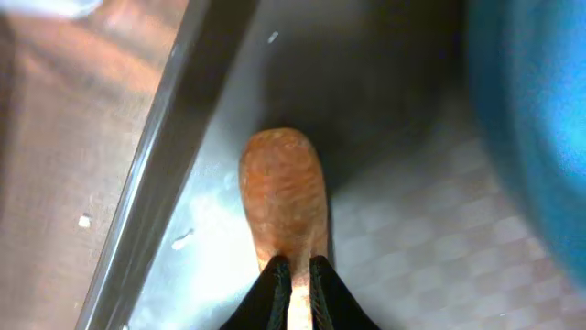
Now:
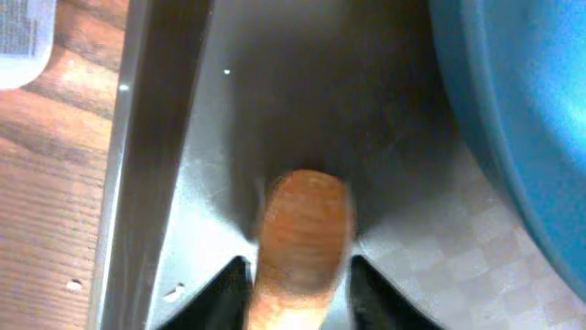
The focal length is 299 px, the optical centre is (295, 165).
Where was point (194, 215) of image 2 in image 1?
[216, 169]
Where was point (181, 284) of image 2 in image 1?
[192, 231]
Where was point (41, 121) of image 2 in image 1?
[84, 57]
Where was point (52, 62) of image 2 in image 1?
[106, 2]
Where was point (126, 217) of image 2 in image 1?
[151, 162]
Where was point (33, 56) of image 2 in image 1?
out of view
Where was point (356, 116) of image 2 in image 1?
[378, 98]
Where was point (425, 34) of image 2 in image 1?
[450, 33]
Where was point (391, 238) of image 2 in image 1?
[390, 214]
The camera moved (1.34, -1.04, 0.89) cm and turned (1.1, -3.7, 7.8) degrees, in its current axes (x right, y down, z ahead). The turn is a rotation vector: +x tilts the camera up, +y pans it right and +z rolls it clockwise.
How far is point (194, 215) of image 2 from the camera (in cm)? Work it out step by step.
Match in image 1: (216, 169)
Lens distortion: small
With the camera's turn undone = (216, 169) rotated by (-1.1, 3.7, -7.8) degrees = (238, 184)
Parallax in x = 238 - 194 = 44 px
Pixels from centre = 238 - 295 = -57 px
Depth = (focal length · move right - pixels from centre · move ahead) / parallax = (299 · 1.34 - (-57) · 0.89) / 44 = (400.66 - (-50.73)) / 44 = 451.39 / 44 = 10.3 cm
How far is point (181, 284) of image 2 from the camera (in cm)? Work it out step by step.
Match in image 1: (192, 231)
Lens distortion: small
With the camera's turn undone = (192, 231) rotated by (-1.1, 3.7, -7.8) degrees = (223, 248)
Parallax in x = 223 - 181 = 42 px
Pixels from centre = 223 - 295 = -72 px
Depth = (focal length · move right - pixels from centre · move ahead) / parallax = (299 · 1.34 - (-72) · 0.89) / 42 = (400.66 - (-64.08)) / 42 = 464.74 / 42 = 11.1 cm
